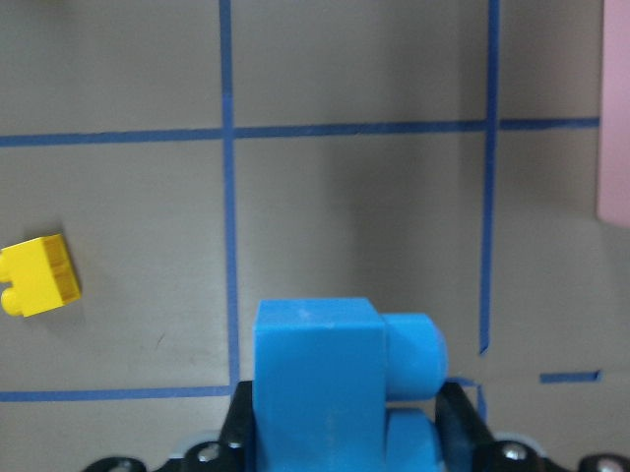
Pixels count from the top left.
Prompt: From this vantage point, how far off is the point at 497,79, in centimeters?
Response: 42.0

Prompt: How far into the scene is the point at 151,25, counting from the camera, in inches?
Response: 16.2

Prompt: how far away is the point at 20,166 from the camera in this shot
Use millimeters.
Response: 420

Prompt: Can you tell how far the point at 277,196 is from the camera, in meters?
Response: 0.427

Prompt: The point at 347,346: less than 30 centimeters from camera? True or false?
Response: true

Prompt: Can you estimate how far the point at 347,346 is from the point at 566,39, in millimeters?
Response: 416

